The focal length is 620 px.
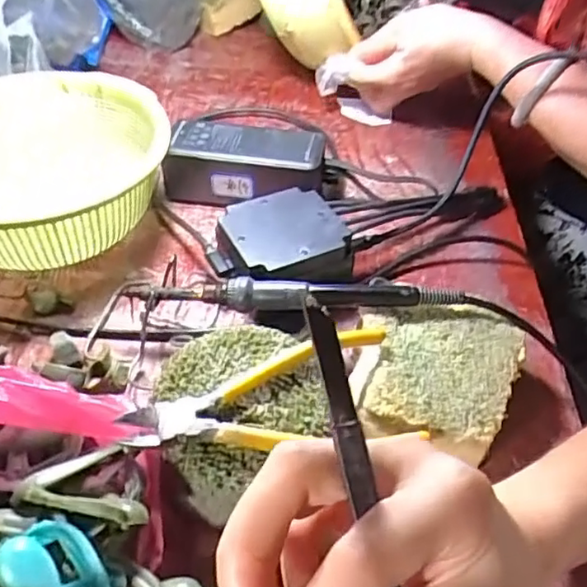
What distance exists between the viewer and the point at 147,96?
19.80 inches

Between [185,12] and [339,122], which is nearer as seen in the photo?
[339,122]

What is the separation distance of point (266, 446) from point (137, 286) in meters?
0.195

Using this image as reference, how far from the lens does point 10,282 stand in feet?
1.506

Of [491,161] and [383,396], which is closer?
[383,396]

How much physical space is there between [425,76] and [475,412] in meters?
0.338

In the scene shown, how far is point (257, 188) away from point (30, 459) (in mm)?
270

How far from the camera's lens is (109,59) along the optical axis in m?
0.726

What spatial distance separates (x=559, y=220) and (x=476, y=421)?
1.496 feet

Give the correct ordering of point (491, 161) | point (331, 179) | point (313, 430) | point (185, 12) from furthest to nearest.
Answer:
point (185, 12) > point (491, 161) > point (331, 179) > point (313, 430)

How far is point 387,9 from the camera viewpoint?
0.598 meters

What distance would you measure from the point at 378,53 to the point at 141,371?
13.67 inches

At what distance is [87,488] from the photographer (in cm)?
32.8

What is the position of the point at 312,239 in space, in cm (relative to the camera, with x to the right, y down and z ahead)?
(1.3, -3.7, 42.6)

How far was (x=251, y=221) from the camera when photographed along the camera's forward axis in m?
0.442

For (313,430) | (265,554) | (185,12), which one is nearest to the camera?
(265,554)

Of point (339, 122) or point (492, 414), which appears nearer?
point (492, 414)

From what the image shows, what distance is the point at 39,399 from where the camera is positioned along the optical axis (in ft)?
1.028

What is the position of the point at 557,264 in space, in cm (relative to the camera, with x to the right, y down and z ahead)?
(30.2, -3.3, 71.4)

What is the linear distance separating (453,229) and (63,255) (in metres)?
0.304

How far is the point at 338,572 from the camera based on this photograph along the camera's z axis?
0.160 metres

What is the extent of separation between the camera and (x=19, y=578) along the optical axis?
0.867 feet

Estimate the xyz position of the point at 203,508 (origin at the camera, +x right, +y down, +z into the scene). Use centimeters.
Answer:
(-4.7, 11.1, 32.3)
